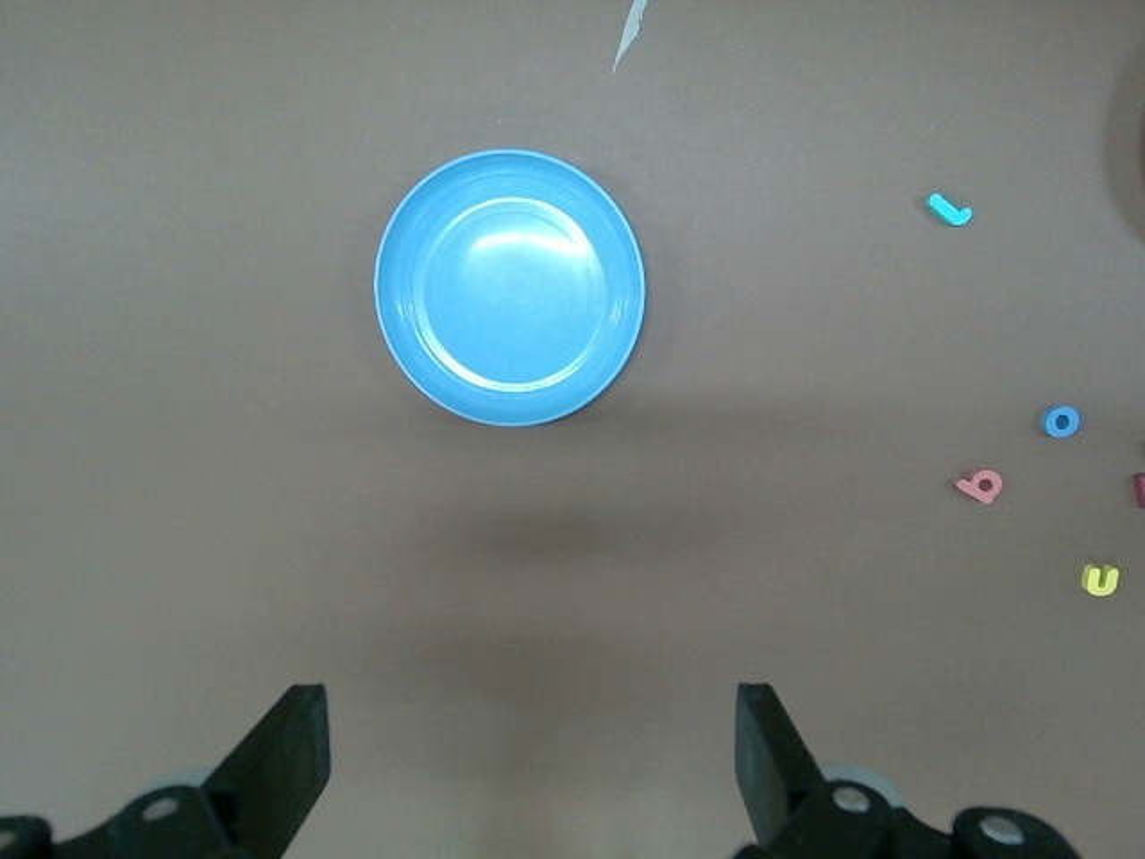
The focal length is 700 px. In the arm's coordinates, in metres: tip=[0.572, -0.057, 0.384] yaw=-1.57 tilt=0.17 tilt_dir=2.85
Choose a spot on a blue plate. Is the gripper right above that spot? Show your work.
Blue plate: pixel (512, 289)
Where the gripper would land: (588, 396)
Offset right in the image ~ -0.057 m
Offset up in the image ~ 0.079 m
Image right, in the arm's axes = (cos(yaw), sin(yaw)) = (cos(-1.57), sin(-1.57)) = (0.001, -1.000)
Image up, in the arm's axes = (-sin(yaw), cos(yaw)) = (1.000, 0.001)
Move = offset right * image right + offset up * image up = -0.057 * (0.001, -1.000) + 0.079 * (1.000, 0.001) = (0.079, 0.057) m
Goal = tip + move = (0.572, -0.057) + (0.079, 0.057) = (0.651, 0.000) m
Distance to move = sqrt(0.079**2 + 0.057**2) = 0.097 m
Lined up (within 0.02 m)? 0.097 >= 0.02, so no
